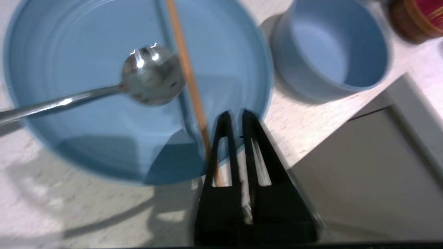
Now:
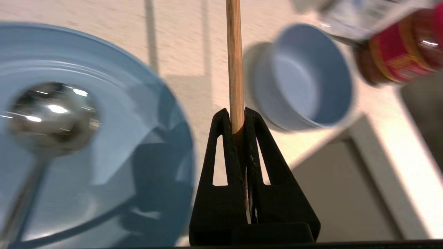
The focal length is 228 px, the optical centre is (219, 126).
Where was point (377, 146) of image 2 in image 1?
[423, 110]
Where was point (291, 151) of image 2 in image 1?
[322, 121]
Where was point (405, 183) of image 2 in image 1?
out of view
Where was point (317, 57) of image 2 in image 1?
[340, 20]
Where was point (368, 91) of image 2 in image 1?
[406, 51]
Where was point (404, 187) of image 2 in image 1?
out of view
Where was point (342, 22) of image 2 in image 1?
out of view
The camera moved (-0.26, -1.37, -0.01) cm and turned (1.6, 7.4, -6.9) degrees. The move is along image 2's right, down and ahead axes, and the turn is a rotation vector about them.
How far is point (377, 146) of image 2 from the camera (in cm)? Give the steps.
Same point in image 1: (423, 110)
Lens distortion: small
Without the rotation = (423, 110) rotated by (-1.6, -7.4, 6.9) degrees = (375, 138)
Shift in y = 138 - 146 = -8 px, too small to triangulate
Depth by eye ≈ 36.4 cm
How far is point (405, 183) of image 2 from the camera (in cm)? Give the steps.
Same point in image 1: out of view, so can't triangulate
Depth by eye ≈ 37.3 cm
